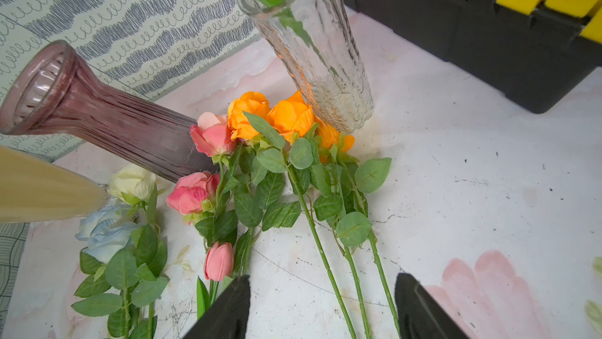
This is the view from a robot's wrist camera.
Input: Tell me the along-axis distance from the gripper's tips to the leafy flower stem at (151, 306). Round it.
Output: Roughly 15 centimetres ahead of the tips.
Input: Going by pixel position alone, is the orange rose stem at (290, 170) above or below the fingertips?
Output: The orange rose stem at (290, 170) appears above the fingertips in the camera image.
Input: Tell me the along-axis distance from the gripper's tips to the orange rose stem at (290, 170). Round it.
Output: Roughly 20 centimetres ahead of the tips.
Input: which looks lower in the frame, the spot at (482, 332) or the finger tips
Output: The spot at (482, 332) is lower in the frame.
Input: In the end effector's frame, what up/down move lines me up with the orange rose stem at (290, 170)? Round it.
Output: The up/down offset of the orange rose stem at (290, 170) from the tool axis, in the gripper's own frame, is 6 centimetres down.
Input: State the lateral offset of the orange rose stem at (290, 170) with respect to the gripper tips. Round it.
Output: Roughly 4 centimetres left.
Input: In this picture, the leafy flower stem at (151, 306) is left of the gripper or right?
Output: Hmm, left.
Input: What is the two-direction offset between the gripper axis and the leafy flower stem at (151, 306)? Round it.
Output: It's 26 centimetres left and 26 centimetres down in the gripper's frame.
